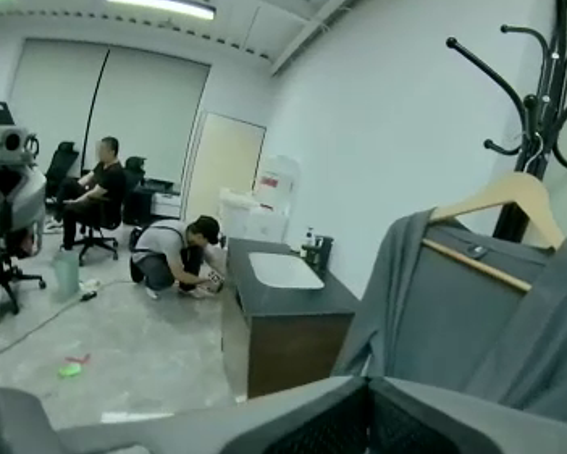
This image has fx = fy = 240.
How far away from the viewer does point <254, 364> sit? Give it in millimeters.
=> About 790 mm
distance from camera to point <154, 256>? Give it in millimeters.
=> About 1905 mm
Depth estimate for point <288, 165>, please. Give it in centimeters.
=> About 201.3 cm
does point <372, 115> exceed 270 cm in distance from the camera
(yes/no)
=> No
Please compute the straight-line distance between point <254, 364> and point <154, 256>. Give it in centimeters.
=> About 144.1 cm
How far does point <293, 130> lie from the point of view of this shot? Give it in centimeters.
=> About 236.9 cm
